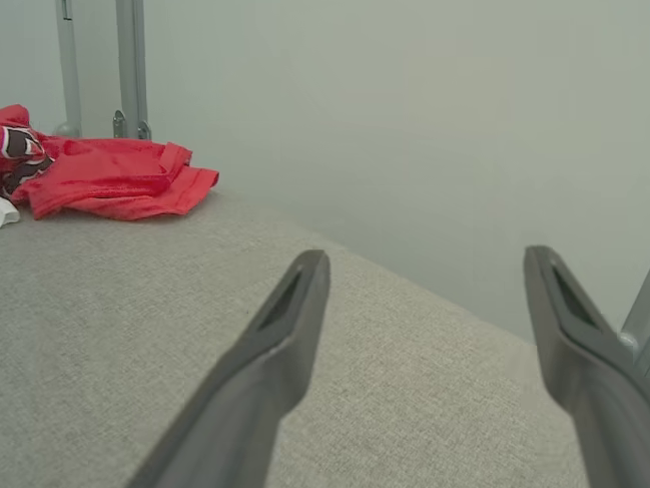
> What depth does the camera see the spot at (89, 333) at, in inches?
12.0 in
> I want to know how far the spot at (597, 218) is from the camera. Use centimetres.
54.5 cm
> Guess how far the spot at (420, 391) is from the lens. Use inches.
11.1 in
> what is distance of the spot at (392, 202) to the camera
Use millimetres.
732 mm
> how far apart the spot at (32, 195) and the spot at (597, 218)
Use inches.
22.2 in
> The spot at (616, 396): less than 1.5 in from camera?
no
